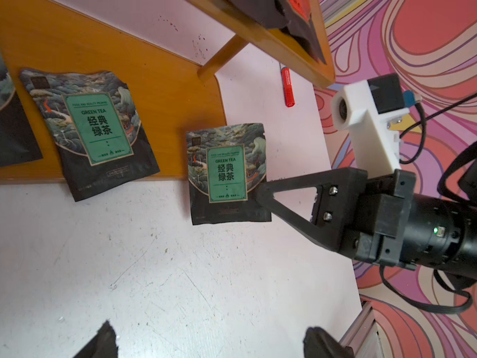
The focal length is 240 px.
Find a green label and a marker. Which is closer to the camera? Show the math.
Green label: at (93, 111), depth ≈ 18.3 cm
Marker: at (287, 79), depth ≈ 47.4 cm
Depths: 18.3 < 47.4
Answer: green label
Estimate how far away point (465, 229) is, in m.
0.179
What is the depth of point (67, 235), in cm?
17.0
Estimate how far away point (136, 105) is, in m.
0.219
